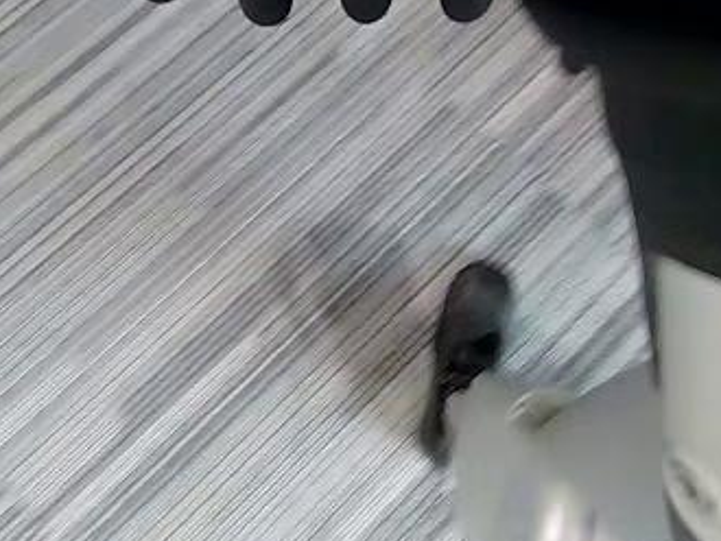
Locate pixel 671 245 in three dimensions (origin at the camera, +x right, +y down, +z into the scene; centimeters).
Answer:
(4.2, -0.4, 9.5)

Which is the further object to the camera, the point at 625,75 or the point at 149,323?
the point at 149,323

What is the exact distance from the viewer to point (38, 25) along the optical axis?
632 millimetres

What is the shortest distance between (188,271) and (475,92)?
0.325 meters

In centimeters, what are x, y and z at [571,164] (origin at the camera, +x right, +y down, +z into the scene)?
(20.1, -10.3, 66.4)

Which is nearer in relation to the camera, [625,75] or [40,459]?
[625,75]

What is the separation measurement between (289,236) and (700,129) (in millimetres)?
568

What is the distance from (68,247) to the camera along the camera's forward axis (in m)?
0.613

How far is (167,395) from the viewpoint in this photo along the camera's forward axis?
0.609 metres

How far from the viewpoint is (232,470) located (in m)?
0.608

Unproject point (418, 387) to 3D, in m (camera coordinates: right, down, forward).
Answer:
(0.051, 0.104, 0.627)

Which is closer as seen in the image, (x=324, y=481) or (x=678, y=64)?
(x=678, y=64)

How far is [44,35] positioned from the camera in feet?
2.070

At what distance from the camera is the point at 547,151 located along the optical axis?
66.4cm

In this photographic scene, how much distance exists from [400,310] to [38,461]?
34.4 cm

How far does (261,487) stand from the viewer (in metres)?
0.609

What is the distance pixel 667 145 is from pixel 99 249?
0.604m

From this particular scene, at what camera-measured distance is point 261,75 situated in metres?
0.650

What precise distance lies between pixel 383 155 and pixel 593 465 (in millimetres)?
414

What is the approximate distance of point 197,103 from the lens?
63.9 centimetres

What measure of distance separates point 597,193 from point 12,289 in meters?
0.548
